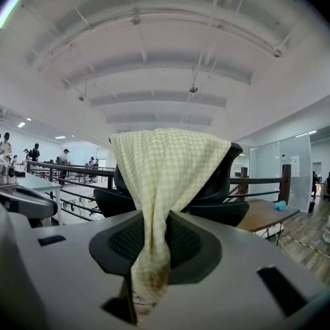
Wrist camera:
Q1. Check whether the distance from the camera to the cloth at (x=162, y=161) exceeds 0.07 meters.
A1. yes

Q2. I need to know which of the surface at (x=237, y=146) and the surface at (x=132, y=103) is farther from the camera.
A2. the surface at (x=132, y=103)

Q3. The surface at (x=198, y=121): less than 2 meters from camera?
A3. no

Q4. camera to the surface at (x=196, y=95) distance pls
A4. approximately 2.83 meters

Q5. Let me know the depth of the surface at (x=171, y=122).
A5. approximately 4.73 meters

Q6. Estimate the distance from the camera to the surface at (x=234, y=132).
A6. approximately 2.76 meters

